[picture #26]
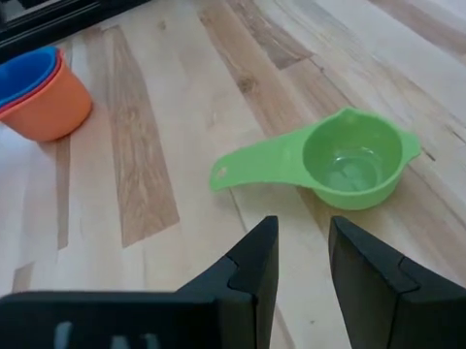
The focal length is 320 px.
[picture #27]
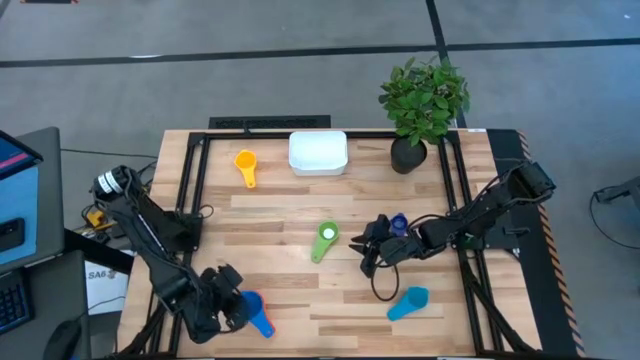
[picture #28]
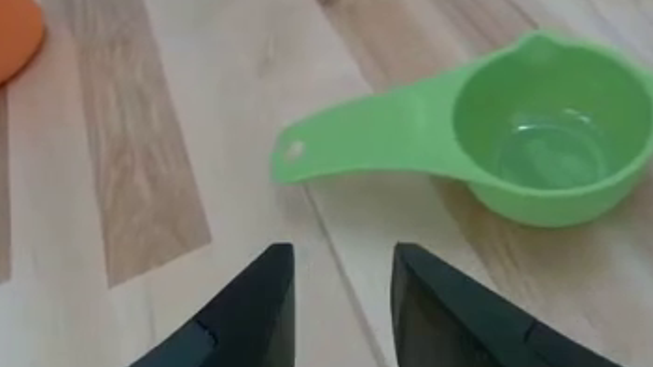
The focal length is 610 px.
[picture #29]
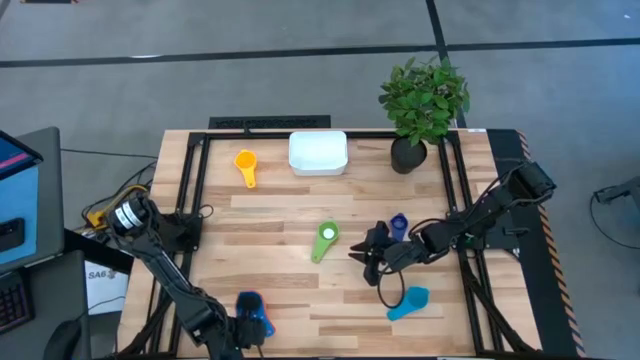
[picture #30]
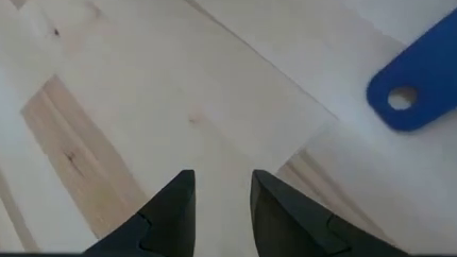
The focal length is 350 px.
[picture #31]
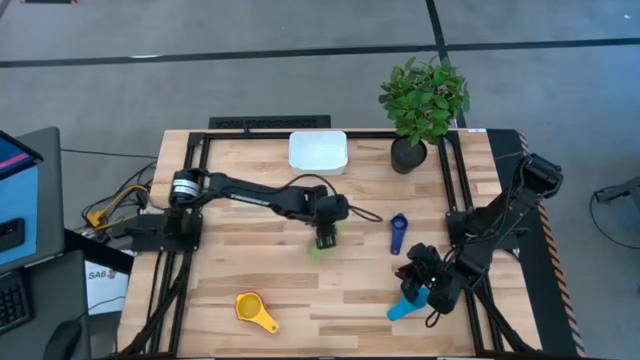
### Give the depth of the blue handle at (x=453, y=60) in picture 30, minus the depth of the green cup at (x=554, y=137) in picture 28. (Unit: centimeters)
-9.1 centimeters

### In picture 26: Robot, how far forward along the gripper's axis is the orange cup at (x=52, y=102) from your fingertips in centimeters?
20.7 centimeters

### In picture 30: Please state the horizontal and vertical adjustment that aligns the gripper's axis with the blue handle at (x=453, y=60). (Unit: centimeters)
8.9 centimeters right, 3.4 centimeters up

